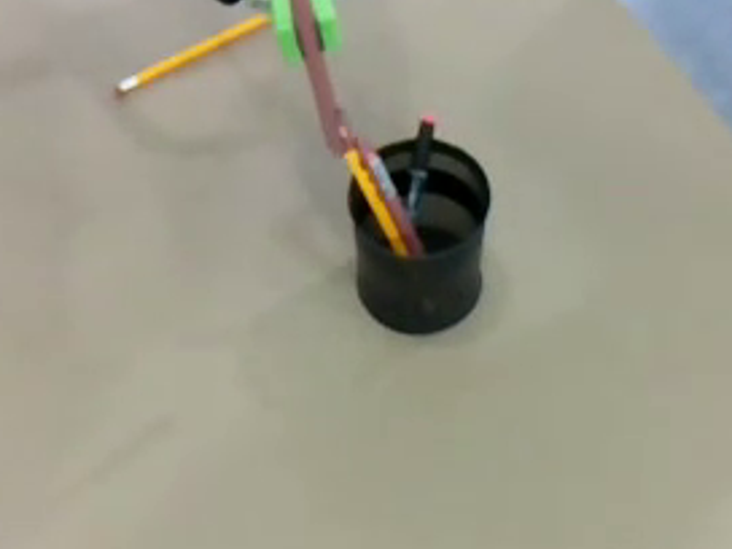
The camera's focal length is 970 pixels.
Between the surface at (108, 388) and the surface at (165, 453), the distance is 62 millimeters.
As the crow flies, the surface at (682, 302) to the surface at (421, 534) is 233 millimeters.
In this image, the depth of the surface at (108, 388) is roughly 620 millimeters.
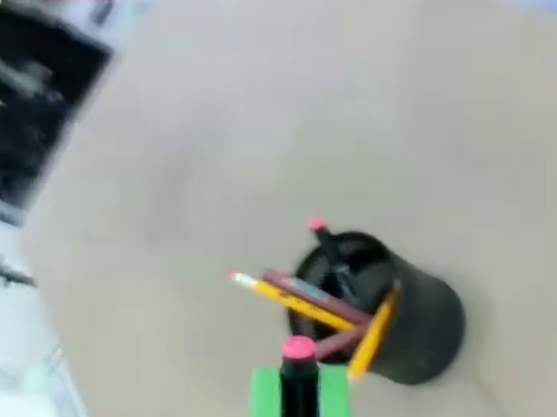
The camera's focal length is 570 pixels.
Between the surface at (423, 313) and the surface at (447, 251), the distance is 87 millimeters.
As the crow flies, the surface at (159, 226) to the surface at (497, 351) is 417 millimeters.
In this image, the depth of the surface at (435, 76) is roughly 471 millimeters.
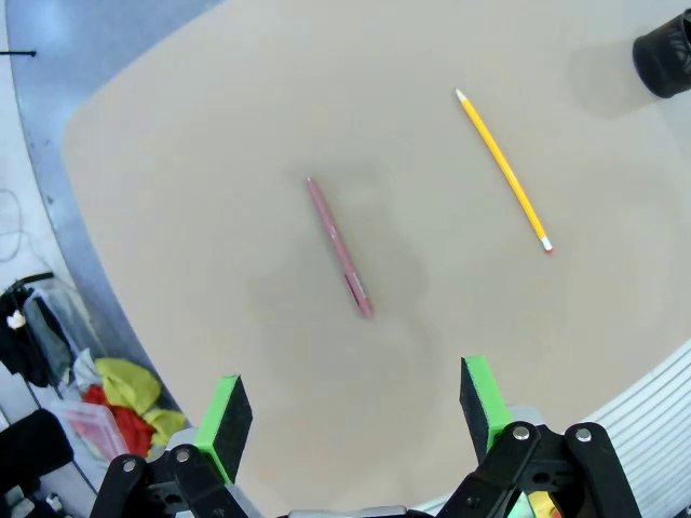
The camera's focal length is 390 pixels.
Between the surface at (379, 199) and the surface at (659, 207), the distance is 329 millimeters.
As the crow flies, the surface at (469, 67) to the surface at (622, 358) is 367 millimeters.
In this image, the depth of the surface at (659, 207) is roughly 346 millimeters.
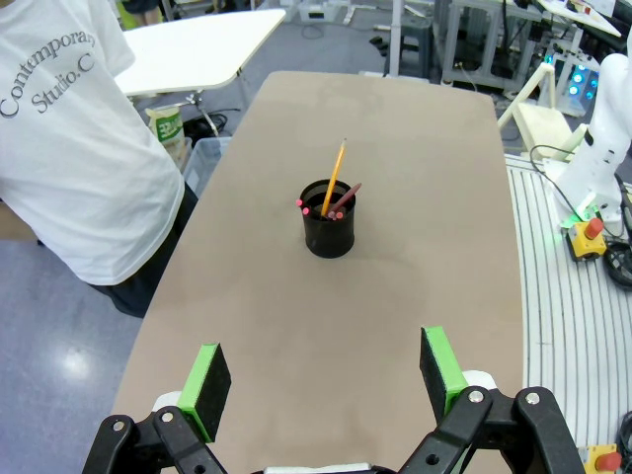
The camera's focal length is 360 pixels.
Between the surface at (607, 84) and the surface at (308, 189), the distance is 658 millimeters.
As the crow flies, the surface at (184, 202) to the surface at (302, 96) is 405 millimeters.
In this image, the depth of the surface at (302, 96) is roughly 836 millimeters.
